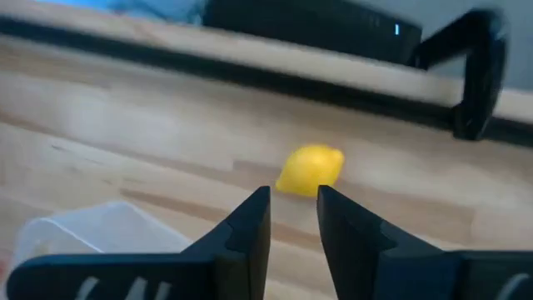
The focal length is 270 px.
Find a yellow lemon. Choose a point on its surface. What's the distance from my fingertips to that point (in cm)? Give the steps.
Where the fingertips would meet: at (297, 196), depth ≈ 10.9 cm
Yellow lemon: at (313, 165), depth ≈ 22.5 cm
Ahead = object depth - fingertip depth = 22.5 - 10.9 = 11.6 cm
Right of the fingertips ≈ 2.4 cm
Down from the fingertips ≈ -0.6 cm
Total distance = √(ahead² + right² + down²) = √(11.6² + 2.4² + (-0.6)²) = 11.9 cm
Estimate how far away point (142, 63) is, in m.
0.271
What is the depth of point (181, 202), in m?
0.288
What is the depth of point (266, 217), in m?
0.081
